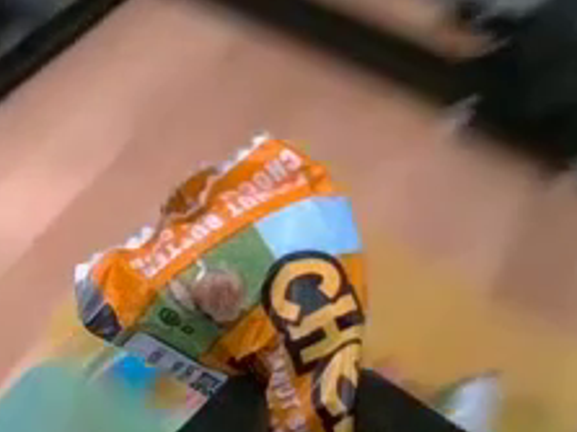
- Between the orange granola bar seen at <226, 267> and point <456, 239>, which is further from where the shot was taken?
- Point <456, 239> is deeper.
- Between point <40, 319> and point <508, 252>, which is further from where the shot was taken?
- Point <508, 252> is deeper.
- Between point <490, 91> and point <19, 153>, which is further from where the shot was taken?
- Point <490, 91> is deeper.
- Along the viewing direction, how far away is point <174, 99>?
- Point <174, 99> sits about 67.1 centimeters away.
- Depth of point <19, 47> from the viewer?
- Estimated at 64.2 centimeters.
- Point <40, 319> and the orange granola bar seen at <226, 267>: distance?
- Estimated: 41.2 centimeters.
